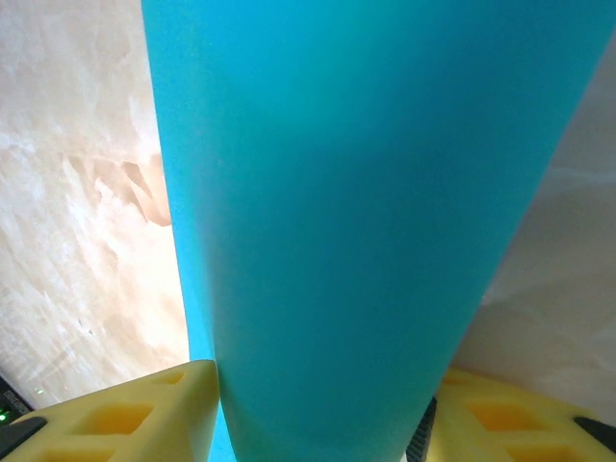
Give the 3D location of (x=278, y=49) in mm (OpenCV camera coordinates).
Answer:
(-5, -30, 61)

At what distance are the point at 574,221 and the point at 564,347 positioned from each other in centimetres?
2.5

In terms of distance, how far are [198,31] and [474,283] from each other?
2.77 inches

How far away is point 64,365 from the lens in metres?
0.26

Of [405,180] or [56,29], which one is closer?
[405,180]

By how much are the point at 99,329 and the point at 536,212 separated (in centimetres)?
20.4

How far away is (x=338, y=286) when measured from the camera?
6.8cm

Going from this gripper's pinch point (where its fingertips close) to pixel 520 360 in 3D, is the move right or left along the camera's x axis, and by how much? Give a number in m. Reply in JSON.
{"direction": "right", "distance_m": 0.042}

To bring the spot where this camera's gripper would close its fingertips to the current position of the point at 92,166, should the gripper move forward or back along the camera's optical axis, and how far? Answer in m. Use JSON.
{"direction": "forward", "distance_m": 0.045}

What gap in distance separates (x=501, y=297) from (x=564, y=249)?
15mm

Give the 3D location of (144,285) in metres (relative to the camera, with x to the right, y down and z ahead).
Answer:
(-0.065, 0.020, 0.150)

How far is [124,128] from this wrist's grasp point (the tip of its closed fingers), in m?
0.10

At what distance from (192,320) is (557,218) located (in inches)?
4.56

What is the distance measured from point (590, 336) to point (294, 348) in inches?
2.14

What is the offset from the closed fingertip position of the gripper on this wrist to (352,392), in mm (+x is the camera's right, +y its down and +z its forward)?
(8, -4, -18)

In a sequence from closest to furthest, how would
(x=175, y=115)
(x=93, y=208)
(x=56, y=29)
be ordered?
(x=175, y=115), (x=56, y=29), (x=93, y=208)

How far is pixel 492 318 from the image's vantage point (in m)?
0.08

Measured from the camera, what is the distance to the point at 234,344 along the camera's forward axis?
0.279ft

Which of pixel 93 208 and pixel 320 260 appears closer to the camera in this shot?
pixel 320 260

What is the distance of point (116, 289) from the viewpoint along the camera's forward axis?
0.544 feet

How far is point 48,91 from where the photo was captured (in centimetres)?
13.7

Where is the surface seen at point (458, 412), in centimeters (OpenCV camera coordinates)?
(2.6, 3.1, 6.5)

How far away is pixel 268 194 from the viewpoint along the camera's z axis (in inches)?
2.71

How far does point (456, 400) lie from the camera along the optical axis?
69mm

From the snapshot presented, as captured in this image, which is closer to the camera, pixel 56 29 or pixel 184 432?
pixel 184 432

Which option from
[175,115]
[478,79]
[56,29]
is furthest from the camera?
[56,29]

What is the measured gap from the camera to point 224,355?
0.09 m
